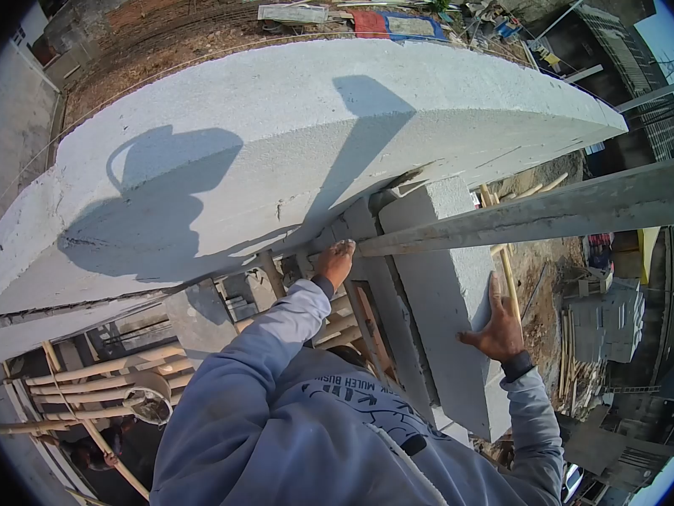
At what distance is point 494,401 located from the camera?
1.288 feet

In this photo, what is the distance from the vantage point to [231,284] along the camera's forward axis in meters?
2.507

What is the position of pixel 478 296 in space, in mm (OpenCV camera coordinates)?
(245, 76, 400)

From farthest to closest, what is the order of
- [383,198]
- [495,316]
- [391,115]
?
[383,198]
[495,316]
[391,115]

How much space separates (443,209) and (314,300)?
0.834 feet

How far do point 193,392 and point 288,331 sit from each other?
0.559ft

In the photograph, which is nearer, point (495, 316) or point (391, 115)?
point (391, 115)

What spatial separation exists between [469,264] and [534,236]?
237 mm

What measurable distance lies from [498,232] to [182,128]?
0.941 feet

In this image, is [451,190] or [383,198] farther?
[383,198]

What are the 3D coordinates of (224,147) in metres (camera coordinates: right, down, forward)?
(-0.081, -0.075, 0.163)

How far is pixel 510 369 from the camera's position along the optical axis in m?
0.314

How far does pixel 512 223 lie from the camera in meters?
0.193

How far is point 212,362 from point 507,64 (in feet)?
1.880

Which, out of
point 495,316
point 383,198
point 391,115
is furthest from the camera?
point 383,198

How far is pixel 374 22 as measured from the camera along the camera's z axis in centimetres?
285.1

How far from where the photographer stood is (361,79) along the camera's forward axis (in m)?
0.189

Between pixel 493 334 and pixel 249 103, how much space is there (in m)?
0.444

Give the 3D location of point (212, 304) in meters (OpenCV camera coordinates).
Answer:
(-0.547, 0.223, 1.038)

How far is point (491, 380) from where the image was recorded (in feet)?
1.294

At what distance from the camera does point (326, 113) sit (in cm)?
18.1

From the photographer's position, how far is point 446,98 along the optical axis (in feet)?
0.679
